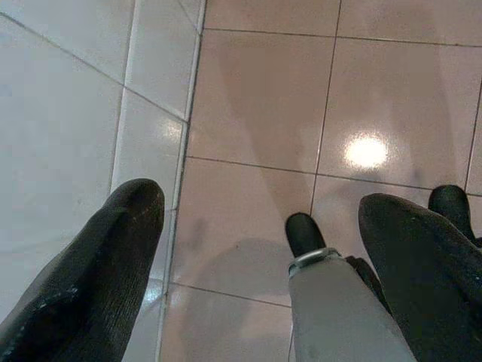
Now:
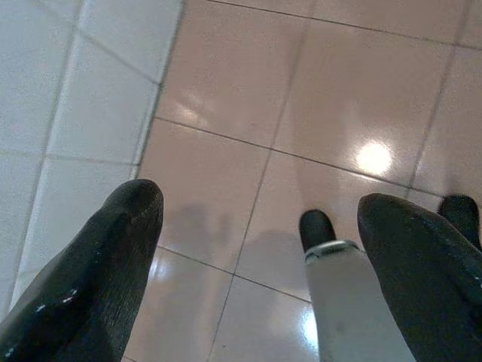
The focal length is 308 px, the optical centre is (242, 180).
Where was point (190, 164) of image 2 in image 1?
[233, 200]
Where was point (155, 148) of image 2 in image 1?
[191, 189]
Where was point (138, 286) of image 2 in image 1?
on the gripper
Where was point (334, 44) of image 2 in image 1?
[364, 58]
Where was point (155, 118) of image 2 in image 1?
[186, 157]
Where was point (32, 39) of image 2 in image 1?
[88, 107]
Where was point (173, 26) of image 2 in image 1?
[193, 60]
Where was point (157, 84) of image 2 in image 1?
[185, 122]
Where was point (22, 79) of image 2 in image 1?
[83, 152]
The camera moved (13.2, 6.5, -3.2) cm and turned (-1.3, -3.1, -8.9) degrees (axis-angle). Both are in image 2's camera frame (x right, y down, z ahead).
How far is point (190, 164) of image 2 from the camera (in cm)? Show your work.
Same point in image 1: (233, 200)
Lens distortion: small
Corrected for the turn = (233, 200) rotated by (1.3, 3.1, 8.9) degrees = (247, 193)
Shift in x = 247 − 190 = 57 px
Pixels from centre = 247 − 242 = 5 px
Depth = (focal length × move right − pixels from centre × move ahead) ÷ shift = (308 × 13.2 − 5 × (-3.2)) ÷ 57 = (4065.6 − (-16)) ÷ 57 = 4081.6 ÷ 57 = 71.6 cm
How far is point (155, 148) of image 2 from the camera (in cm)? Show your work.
Same point in image 1: (191, 189)
Lens distortion: small
Corrected for the turn = (191, 189) rotated by (1.3, 3.1, 8.9) degrees = (208, 175)
Shift in x = 208 − 155 = 53 px
Pixels from centre = 208 − 242 = -34 px
Depth = (focal length × move right − pixels from centre × move ahead) ÷ shift = (308 × 13.2 − (-34) × (-3.2)) ÷ 53 = (4065.6 − 108.8) ÷ 53 = 3956.8 ÷ 53 = 74.7 cm
